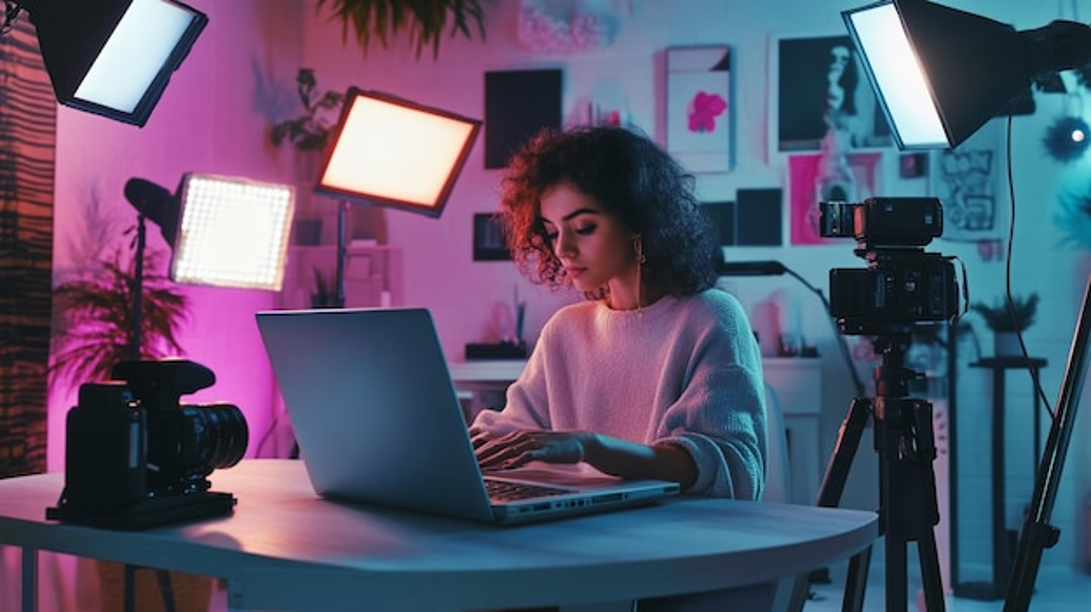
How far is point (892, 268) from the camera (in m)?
2.06
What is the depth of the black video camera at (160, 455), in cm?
135.5
